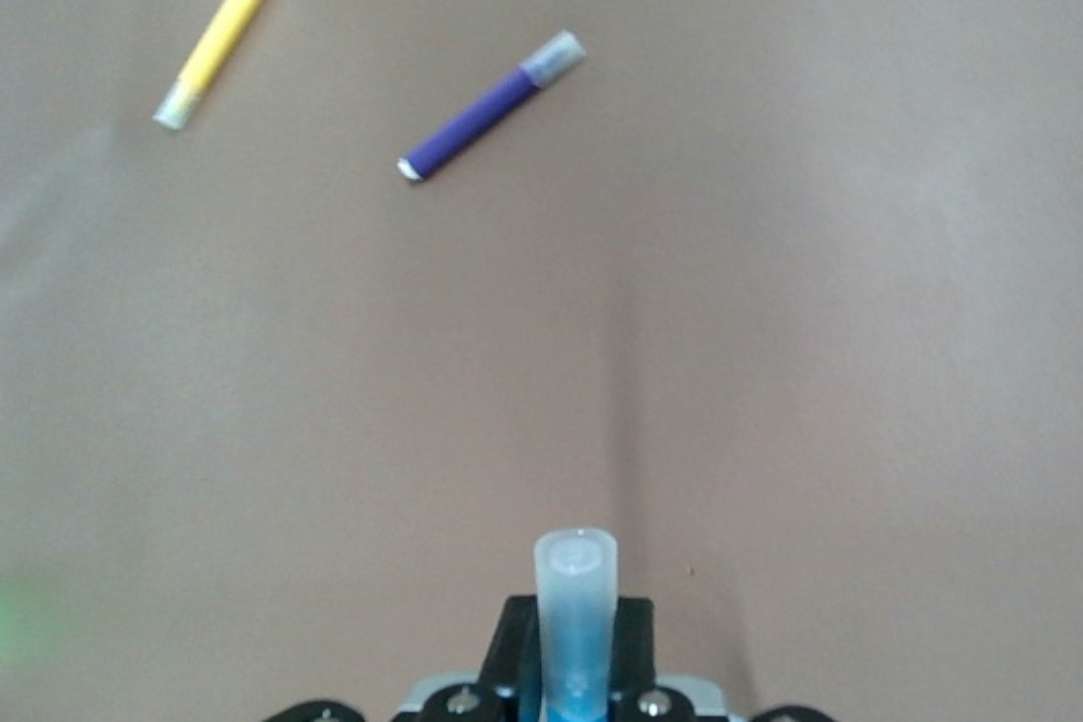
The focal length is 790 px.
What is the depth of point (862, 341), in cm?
37.6
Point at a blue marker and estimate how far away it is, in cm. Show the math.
Position in the image: (560, 53)
Edge pixels: (406, 175), (576, 41)
Size in pixels = sqrt((576 - 406)^2 + (175 - 41)^2) = 216 px
True size: about 13.2 cm
Depth = focal length * true size / size in pixels = 790 * 13.2 / 216 = 48.3 cm
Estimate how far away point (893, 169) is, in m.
0.39
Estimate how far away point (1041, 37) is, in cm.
38.7
